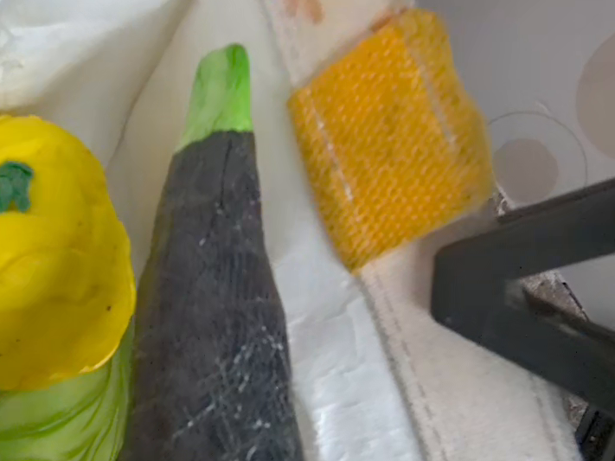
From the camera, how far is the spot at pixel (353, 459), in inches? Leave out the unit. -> 5.3
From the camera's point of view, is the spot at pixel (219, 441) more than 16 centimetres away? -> no
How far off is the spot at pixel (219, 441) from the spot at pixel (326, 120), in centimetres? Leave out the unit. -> 7.2
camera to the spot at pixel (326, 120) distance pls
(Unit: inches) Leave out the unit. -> 5.3
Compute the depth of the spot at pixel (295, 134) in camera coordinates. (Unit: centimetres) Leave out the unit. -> 13.7
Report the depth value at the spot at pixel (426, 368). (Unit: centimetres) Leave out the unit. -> 13.2
